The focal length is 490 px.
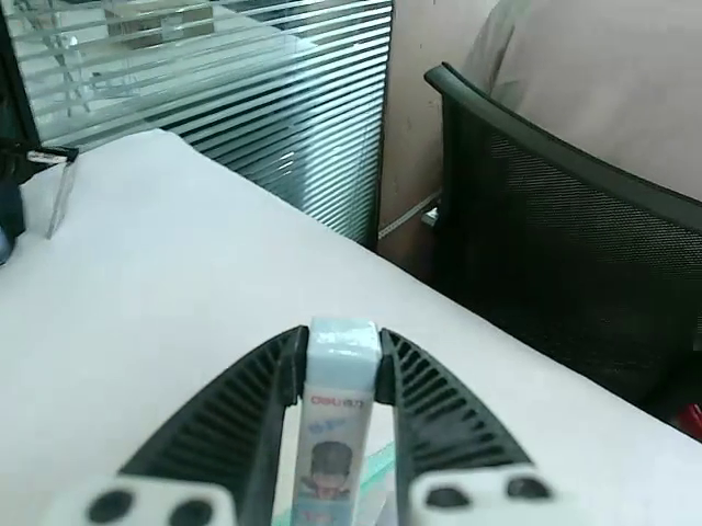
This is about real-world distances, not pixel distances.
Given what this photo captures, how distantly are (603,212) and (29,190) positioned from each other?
2.070 ft

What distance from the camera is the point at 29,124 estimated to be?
541mm

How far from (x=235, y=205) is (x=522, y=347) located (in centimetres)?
37.1

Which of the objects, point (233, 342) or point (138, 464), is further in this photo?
point (233, 342)

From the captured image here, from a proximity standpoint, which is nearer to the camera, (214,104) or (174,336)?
(174,336)

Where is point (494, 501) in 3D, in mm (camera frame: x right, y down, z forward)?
(20, 36, 76)

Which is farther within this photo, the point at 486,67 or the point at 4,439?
the point at 486,67

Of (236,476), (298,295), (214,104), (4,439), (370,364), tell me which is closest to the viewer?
(236,476)

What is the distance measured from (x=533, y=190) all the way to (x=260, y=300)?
1.020 feet

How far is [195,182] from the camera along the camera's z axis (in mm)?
630

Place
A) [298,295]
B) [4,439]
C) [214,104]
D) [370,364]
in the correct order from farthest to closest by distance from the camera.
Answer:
1. [214,104]
2. [298,295]
3. [4,439]
4. [370,364]

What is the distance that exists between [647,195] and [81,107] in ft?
2.281

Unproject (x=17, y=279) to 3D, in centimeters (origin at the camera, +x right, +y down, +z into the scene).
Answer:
(-33.5, 1.6, 48.0)

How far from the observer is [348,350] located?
0.415 ft

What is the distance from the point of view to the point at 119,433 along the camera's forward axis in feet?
1.269

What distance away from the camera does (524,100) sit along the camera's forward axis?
0.557 m

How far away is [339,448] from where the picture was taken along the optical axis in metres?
0.137

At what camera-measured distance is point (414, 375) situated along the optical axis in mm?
116

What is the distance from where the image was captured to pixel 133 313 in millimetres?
471

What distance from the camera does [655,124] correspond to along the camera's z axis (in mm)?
498

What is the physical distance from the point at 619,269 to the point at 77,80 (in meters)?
0.705

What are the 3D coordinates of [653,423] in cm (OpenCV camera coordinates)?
(27.0, 14.9, 46.1)

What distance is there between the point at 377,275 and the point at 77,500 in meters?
0.485
